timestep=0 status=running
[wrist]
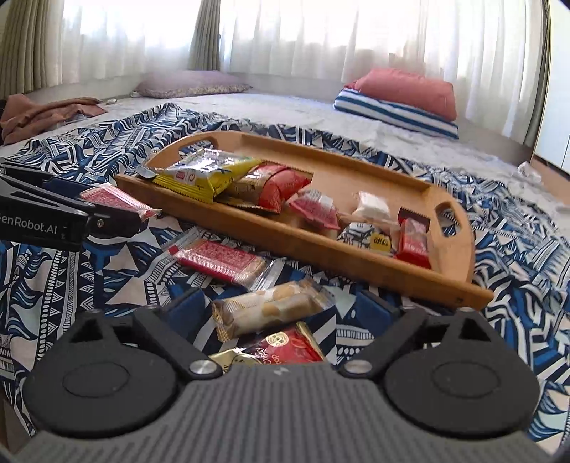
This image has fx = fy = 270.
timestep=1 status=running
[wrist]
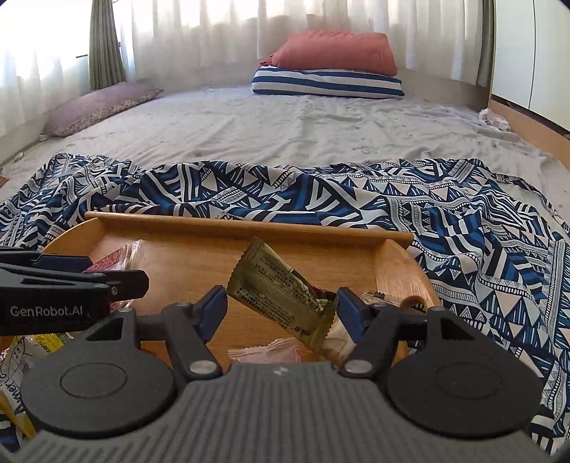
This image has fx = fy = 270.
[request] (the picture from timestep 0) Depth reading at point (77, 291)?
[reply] Somewhere near 13.7 centimeters.
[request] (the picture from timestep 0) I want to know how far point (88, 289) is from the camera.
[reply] I'd estimate 14.1 centimeters.
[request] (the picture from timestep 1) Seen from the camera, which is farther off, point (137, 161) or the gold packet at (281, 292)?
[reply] Point (137, 161) lies farther out.
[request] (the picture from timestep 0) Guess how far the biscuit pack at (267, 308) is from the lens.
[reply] It's 14.6 centimeters away.
